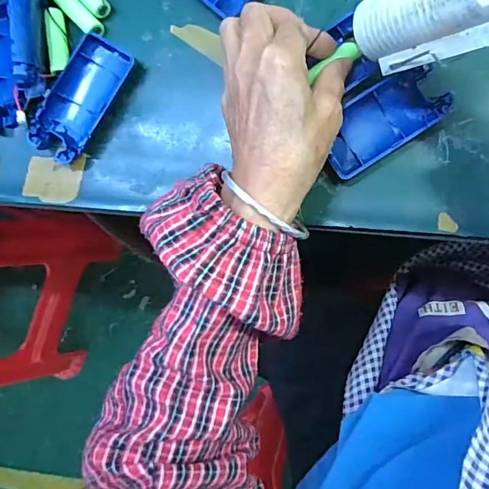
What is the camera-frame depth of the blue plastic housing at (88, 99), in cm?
33.4
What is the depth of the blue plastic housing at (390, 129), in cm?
31.5
